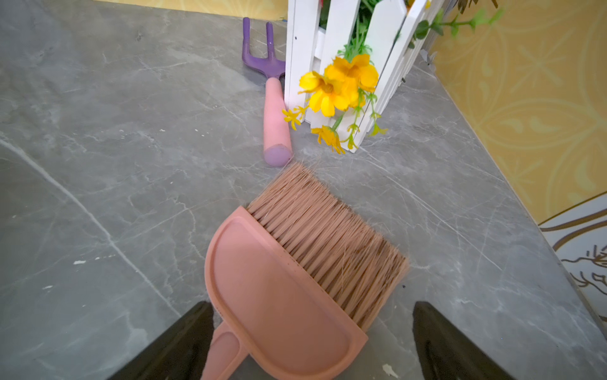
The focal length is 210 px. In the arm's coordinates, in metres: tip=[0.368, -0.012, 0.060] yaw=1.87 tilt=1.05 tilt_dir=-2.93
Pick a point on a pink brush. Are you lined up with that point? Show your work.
Pink brush: pixel (285, 295)
Going straight down, the gripper lands at: (295, 321)
Offset right in the image ~ -0.007 m
Offset up in the image ~ 0.014 m
Image right, in the arm's axes = (cos(yaw), sin(yaw)) = (cos(1.87), sin(1.87)) = (-0.295, 0.956)
Image up, in the arm's axes = (-sin(yaw), cos(yaw)) = (-0.956, -0.295)
Move = offset right * image right + offset up * image up = -0.007 * (-0.295, 0.956) + 0.014 * (-0.956, -0.295) = (-0.011, -0.011) m
New position = tip + move = (0.368, -0.012) + (-0.011, -0.011) = (0.357, -0.023) m
Length of the move = sqrt((-0.011)**2 + (-0.011)**2) = 0.016 m
Lined up (within 0.02 m)? 0.016 < 0.02, so yes
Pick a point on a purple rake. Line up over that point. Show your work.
Purple rake: pixel (271, 66)
Going straight down, the gripper lands at: (295, 321)
Offset right in the image ~ -0.040 m
Offset up in the image ~ 0.257 m
Image right, in the arm's axes = (cos(yaw), sin(yaw)) = (cos(1.87), sin(1.87)) = (-0.295, 0.956)
Image up, in the arm's axes = (-sin(yaw), cos(yaw)) = (-0.956, -0.295)
Move = offset right * image right + offset up * image up = -0.040 * (-0.295, 0.956) + 0.257 * (-0.956, -0.295) = (-0.234, -0.114) m
New position = tip + move = (0.368, -0.012) + (-0.234, -0.114) = (0.134, -0.126) m
Length of the move = sqrt((-0.234)**2 + (-0.114)**2) = 0.260 m
Lined up before the move (within 0.02 m)? 0.260 >= 0.02, so no
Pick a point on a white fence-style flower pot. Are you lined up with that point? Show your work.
White fence-style flower pot: pixel (328, 49)
Going straight down, the gripper lands at: (295, 321)
Offset right in the image ~ 0.012 m
Offset up in the image ~ 0.168 m
Image right, in the arm's axes = (cos(yaw), sin(yaw)) = (cos(1.87), sin(1.87)) = (-0.295, 0.956)
Image up, in the arm's axes = (-sin(yaw), cos(yaw)) = (-0.956, -0.295)
Move = offset right * image right + offset up * image up = 0.012 * (-0.295, 0.956) + 0.168 * (-0.956, -0.295) = (-0.164, -0.038) m
New position = tip + move = (0.368, -0.012) + (-0.164, -0.038) = (0.204, -0.050) m
Length of the move = sqrt((-0.164)**2 + (-0.038)**2) = 0.168 m
Lined up (within 0.02 m)? 0.168 >= 0.02, so no
